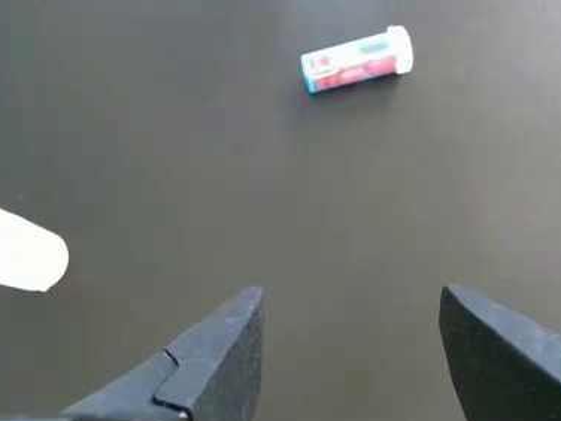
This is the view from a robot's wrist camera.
Query: checking depth order, point (288, 320) or point (234, 3) nearer the camera? Return JSON.
Result: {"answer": "point (288, 320)"}
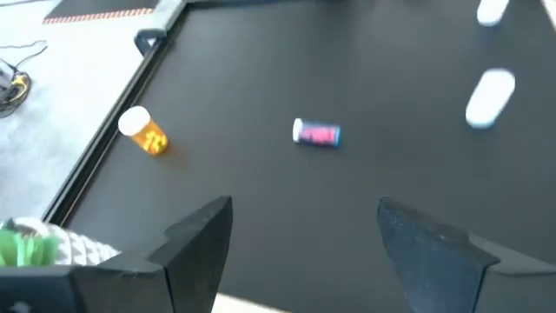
Query: checking depth order, point (420, 95) or point (230, 276) nearer the camera? Return JSON.
Result: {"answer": "point (230, 276)"}
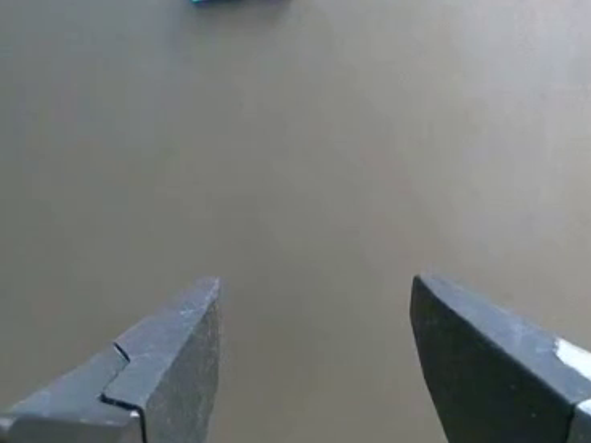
Query: checking depth order, point (490, 406) or point (172, 288) nearer the camera? Return JSON.
Result: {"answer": "point (490, 406)"}
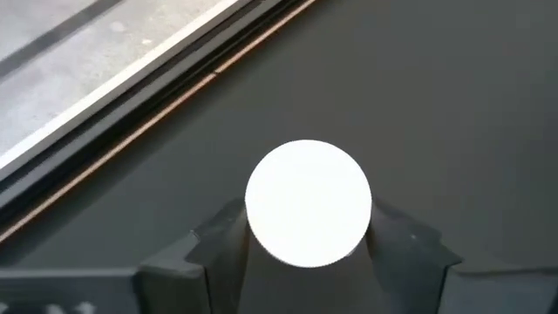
Query: checking depth order, point (376, 132) or point (78, 140) nearer the camera? Return JSON.
Result: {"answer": "point (78, 140)"}
